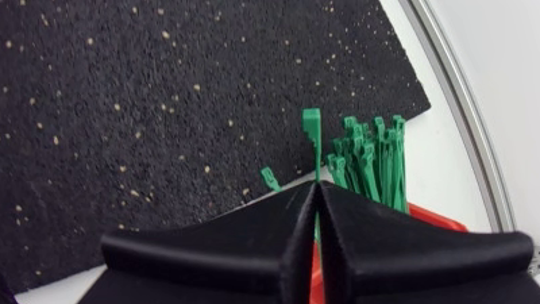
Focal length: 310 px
foreground pick, the spot at pixel <494, 27> vs the spot at pixel <452, 50> = the spot at pixel <494, 27>
camera depth of the spot at pixel <288, 152> = 29.0 centimetres
the spot at pixel <471, 57> distance from lens = 42.8 centimetres
spatial distance the spot at pixel <374, 56> to the spot at pixel <471, 57> = 21.8 centimetres
